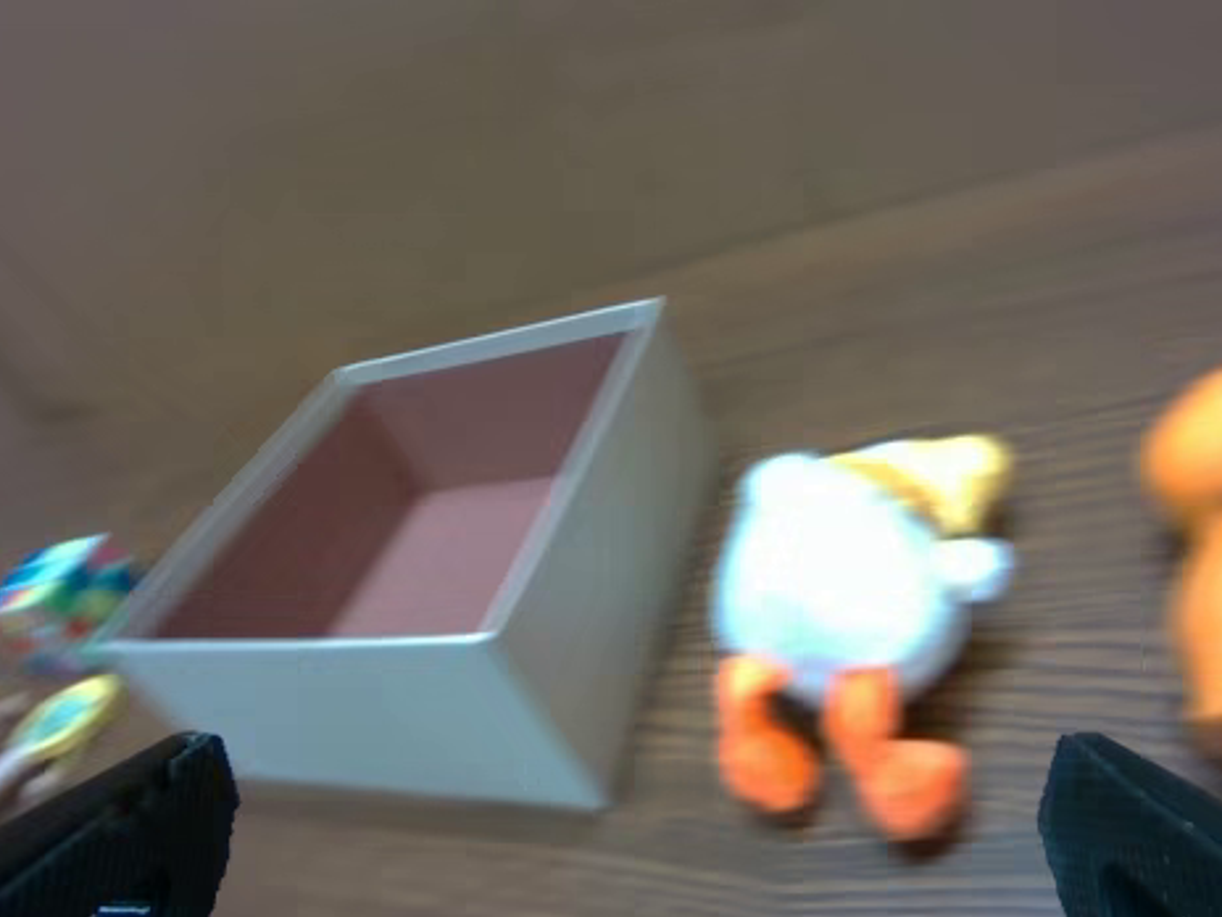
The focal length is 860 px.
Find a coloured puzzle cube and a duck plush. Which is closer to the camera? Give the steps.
Coloured puzzle cube: pixel (51, 602), depth: about 47.8 cm
Duck plush: pixel (854, 567), depth: about 25.1 cm
Depths: 25.1 < 47.8
Closer to the camera: duck plush
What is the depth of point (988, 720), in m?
0.263
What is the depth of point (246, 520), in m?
0.385
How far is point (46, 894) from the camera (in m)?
0.067
